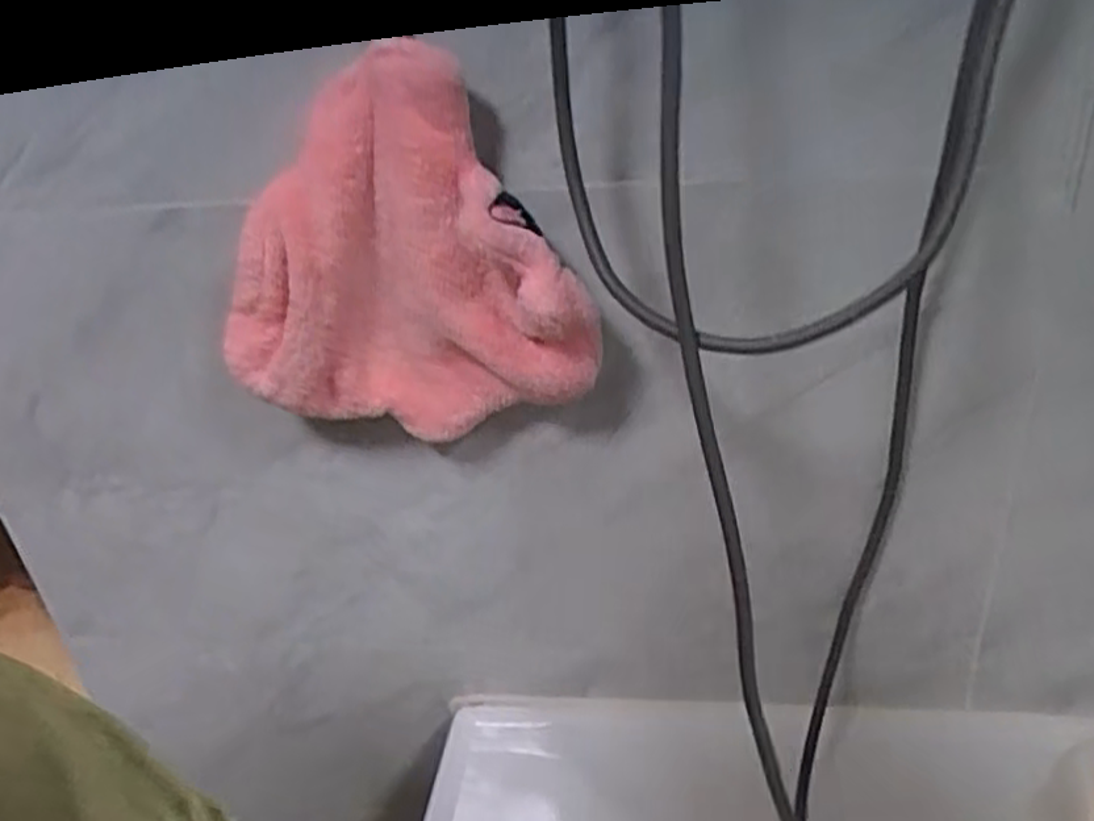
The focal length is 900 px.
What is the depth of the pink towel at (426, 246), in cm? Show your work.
Opposite edges: (413, 39), (413, 436)
Actual size ≈ 17.9 cm
Size in pixels = 436 - 39 = 397 px
Distance from the camera = focal length · actual size / size in pixels = 900 · 17.9 / 397 = 40.6 cm
